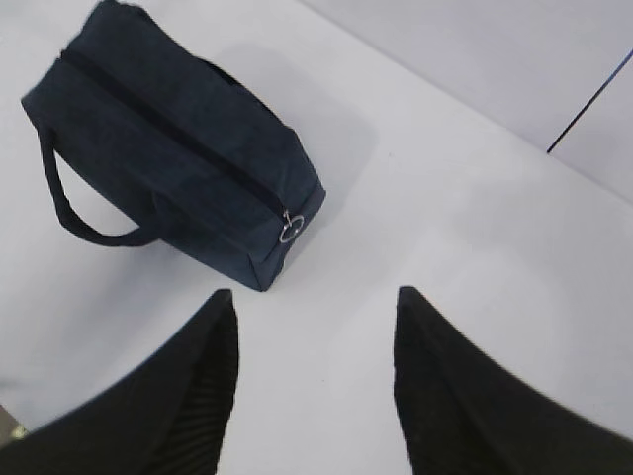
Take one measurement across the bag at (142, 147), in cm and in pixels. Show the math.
True size ≈ 24.6 cm
Edges: (46, 74), (284, 256)
Apparent size = √((284 − 46)² + (256 − 74)²) = 300 px
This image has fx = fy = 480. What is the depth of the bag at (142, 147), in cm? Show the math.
Depth = focal length × true size / apparent size = 480 × 24.6 / 300 = 39.4 cm
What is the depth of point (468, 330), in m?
0.510
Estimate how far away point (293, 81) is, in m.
0.664
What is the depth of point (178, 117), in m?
0.380
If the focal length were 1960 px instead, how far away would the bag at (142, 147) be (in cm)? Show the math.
Depth = focal length × true size / apparent size = 1960 × 24.6 / 300 = 160.7 cm
